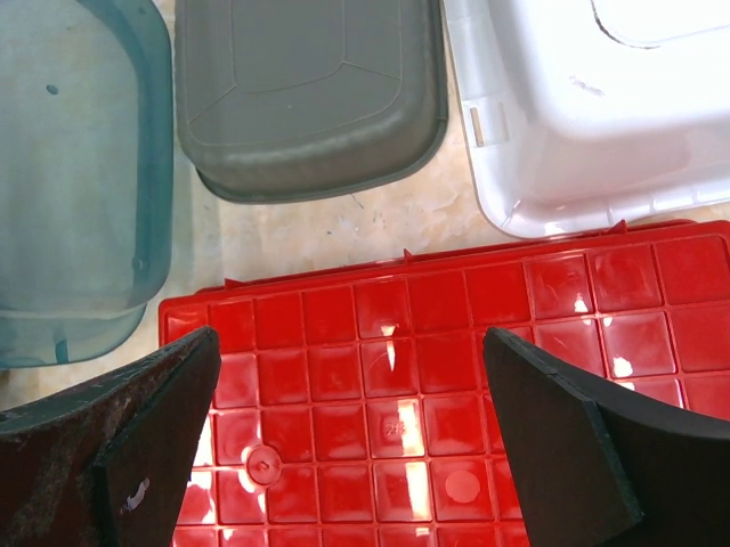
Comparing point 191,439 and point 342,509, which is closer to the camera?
point 191,439

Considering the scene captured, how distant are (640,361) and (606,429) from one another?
0.741 ft

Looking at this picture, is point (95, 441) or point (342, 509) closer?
point (95, 441)

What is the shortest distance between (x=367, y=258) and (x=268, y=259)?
0.313 ft

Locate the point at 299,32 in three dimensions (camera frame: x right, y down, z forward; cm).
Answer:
(-5.6, -20.8, 37.7)

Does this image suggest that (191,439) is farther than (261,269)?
No

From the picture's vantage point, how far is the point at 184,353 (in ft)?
0.391

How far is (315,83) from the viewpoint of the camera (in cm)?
36.5

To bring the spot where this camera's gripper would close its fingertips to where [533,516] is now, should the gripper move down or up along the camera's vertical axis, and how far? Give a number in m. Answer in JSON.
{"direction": "down", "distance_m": 0.039}

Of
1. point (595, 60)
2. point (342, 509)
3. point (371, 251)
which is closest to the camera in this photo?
point (595, 60)

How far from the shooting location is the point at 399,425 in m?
0.294

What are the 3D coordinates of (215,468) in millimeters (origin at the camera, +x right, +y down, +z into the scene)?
(-108, 138, 320)

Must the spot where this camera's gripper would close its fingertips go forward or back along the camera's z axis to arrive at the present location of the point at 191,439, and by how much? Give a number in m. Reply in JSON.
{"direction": "back", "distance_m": 0.025}

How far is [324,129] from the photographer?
1.173 ft

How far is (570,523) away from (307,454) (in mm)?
241

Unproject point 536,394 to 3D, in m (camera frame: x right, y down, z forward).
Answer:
(0.041, 0.028, 0.107)

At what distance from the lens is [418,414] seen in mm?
292

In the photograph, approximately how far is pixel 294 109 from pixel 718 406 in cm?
35.4

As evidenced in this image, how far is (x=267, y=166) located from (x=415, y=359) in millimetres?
204

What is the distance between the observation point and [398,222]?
39.6 centimetres

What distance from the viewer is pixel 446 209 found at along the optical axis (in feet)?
1.271

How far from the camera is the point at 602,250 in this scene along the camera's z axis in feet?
0.913

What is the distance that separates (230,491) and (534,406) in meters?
0.275

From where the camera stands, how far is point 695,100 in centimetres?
21.9

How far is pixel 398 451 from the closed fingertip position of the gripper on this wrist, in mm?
173

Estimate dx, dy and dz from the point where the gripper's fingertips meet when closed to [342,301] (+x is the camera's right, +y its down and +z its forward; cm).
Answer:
(-1.2, -0.3, 16.5)

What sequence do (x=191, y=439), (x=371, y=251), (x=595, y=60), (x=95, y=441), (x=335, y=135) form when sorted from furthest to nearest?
(x=371, y=251) > (x=335, y=135) > (x=595, y=60) > (x=191, y=439) > (x=95, y=441)
